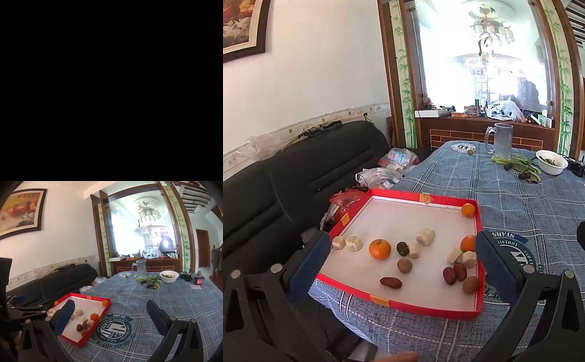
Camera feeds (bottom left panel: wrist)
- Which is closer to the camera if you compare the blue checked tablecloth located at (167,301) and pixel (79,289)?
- The blue checked tablecloth located at (167,301)
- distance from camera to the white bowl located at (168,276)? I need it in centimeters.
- 49 cm
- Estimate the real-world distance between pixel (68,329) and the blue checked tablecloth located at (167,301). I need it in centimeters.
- 42 cm
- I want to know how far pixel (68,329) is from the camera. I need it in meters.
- 0.23 m
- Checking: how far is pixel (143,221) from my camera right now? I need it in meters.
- 1.18 m
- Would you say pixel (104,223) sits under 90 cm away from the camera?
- No
